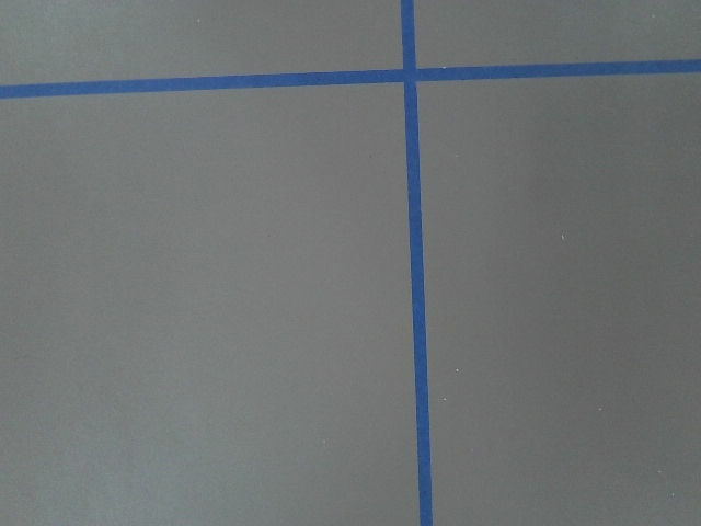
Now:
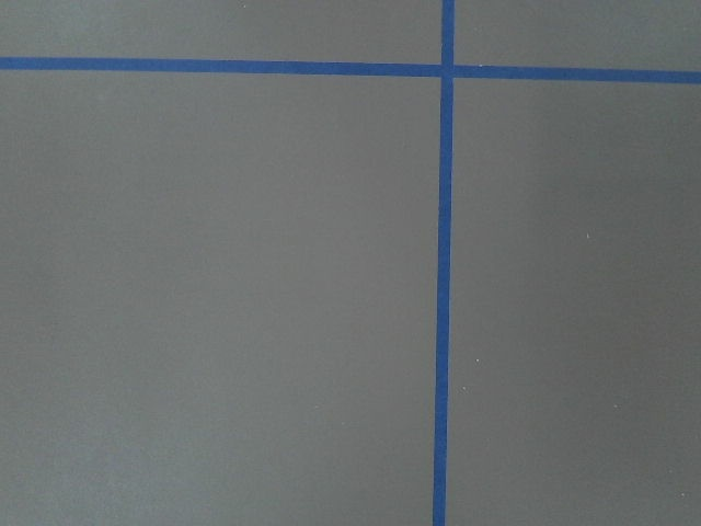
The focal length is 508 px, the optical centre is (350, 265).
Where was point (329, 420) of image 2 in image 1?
[309, 438]
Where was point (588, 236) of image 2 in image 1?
[563, 236]
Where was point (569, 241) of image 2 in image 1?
[544, 243]
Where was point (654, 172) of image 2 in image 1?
[628, 167]
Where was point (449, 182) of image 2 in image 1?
[418, 189]
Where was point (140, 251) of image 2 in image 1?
[107, 278]
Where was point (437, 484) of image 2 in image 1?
[423, 497]
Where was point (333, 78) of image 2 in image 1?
[293, 89]
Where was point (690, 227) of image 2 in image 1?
[668, 221]
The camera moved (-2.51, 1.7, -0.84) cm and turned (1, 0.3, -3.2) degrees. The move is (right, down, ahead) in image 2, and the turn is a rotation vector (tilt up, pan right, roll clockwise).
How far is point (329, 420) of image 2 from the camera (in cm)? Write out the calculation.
Same point in image 1: (309, 438)
Lens distortion: small
With the camera's turn undone = (309, 438) rotated by (-1, -0.3, 3.2) degrees = (296, 445)
Shift in x = 296 - 329 = -33 px
Pixels from centre = 296 - 350 = -54 px
Depth = (focal length × move right - pixels from centre × move ahead) / shift = (508 × (-2.51) - (-54) × (-0.84)) / (-33) = (-1275.08 - 45.36) / (-33) = -1320.44 / (-33) = 40.0 cm
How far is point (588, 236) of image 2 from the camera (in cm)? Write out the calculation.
Same point in image 1: (563, 236)
Lens distortion: small
With the camera's turn undone = (563, 236) rotated by (-1, -0.3, 3.2) degrees = (561, 257)
Shift in x = 561 - 588 = -27 px
Pixels from centre = 561 - 350 = 211 px
Depth = (focal length × move right - pixels from centre × move ahead) / shift = (508 × (-2.51) - 211 × (-0.84)) / (-27) = (-1275.08 - (-177.24)) / (-27) = -1097.84 / (-27) = 40.7 cm
